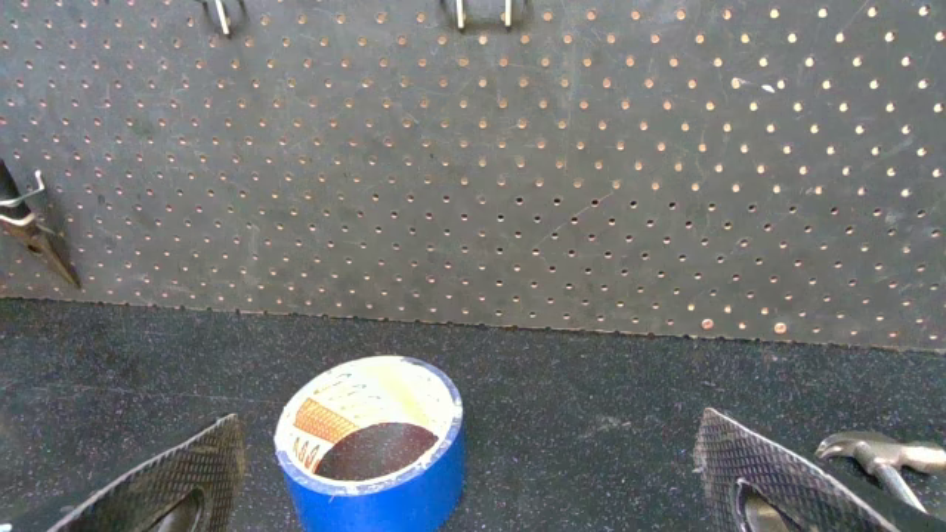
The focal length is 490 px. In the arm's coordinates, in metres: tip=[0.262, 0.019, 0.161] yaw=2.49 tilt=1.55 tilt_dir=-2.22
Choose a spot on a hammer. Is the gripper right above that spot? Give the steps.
Hammer: pixel (880, 457)
Spot straight below the gripper: below the image
Gap right in the image ≈ 0.215 m
Gap up in the image ≈ 0.109 m
Image right, in the arm's axes = (cos(yaw), sin(yaw)) = (cos(2.49), sin(2.49)) = (-0.795, 0.606)
Image up, in the arm's axes = (-sin(yaw), cos(yaw)) = (-0.606, -0.795)
Move = gap right × image right + gap up × image up = 0.215 × (-0.795, 0.606) + 0.109 × (-0.606, -0.795) = (-0.237, 0.044) m
Goal = tip + move = (0.262, 0.019) + (-0.237, 0.044) = (0.025, 0.063) m
Distance to move = √((-0.237)² + 0.044²) = 0.241 m
Lined up (within 0.02 m)? 0.241 ≥ 0.02, so no
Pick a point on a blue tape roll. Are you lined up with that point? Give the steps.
Blue tape roll: pixel (371, 447)
Spot straight below the gripper: below the image
Gap right in the image ≈ -0.063 m
Gap up in the image ≈ 0.122 m
Image right, in the arm's axes = (cos(yaw), sin(yaw)) = (cos(2.49), sin(2.49)) = (-0.795, 0.606)
Image up, in the arm's axes = (-sin(yaw), cos(yaw)) = (-0.606, -0.795)
Move = gap right × image right + gap up × image up = -0.063 × (-0.795, 0.606) + 0.122 × (-0.606, -0.795) = (-0.024, -0.135) m
Goal = tip + move = (0.262, 0.019) + (-0.024, -0.135) = (0.238, -0.116) m
Distance to move = √((-0.024)² + (-0.135)²) = 0.137 m
Lined up (within 0.02 m)? 0.137 ≥ 0.02, so no
